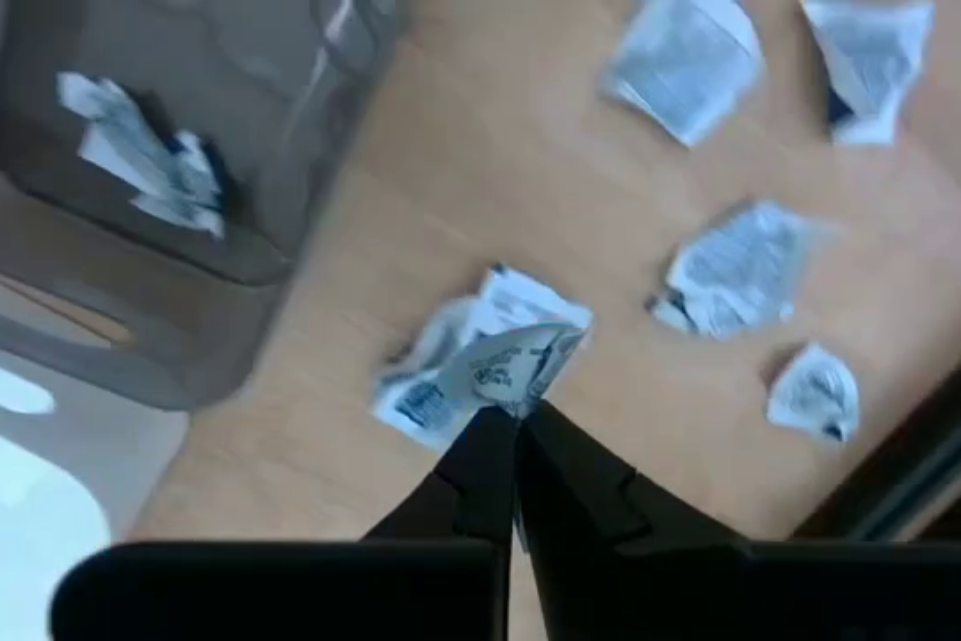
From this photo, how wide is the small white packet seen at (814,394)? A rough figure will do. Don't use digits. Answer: three centimetres
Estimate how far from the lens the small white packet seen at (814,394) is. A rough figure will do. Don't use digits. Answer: twenty-four centimetres
